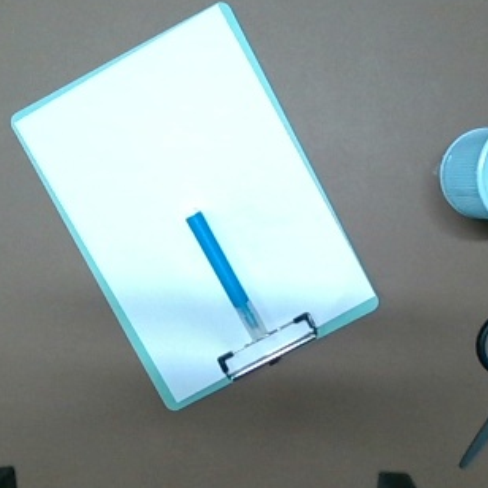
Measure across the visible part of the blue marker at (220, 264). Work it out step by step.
Real span ≈ 12.7 cm
Opposite edges: (193, 216), (260, 336)
Apparent span = √((260 - 193)² + (336 - 216)²) = 137 px
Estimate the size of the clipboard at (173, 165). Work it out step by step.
Real span ≈ 30.7 cm
Opposite edges: (117, 59), (277, 359)
Apparent span = √((277 - 117)² + (359 - 59)²) = 340 px
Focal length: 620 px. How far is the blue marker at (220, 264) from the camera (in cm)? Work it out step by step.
Depth = focal length · real span / apparent span = 620 · 12.7 / 137 = 57.5 cm
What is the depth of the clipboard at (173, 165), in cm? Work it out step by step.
Depth = focal length · real span / apparent span = 620 · 30.7 / 340 = 56.0 cm
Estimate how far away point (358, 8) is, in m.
0.541
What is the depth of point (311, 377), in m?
0.576
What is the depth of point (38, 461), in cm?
58.8
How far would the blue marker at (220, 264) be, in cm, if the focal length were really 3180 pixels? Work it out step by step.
Depth = focal length · real span / apparent span = 3180 · 12.7 / 137 = 294.8 cm
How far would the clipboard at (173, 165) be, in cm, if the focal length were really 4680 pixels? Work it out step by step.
Depth = focal length · real span / apparent span = 4680 · 30.7 / 340 = 422.6 cm
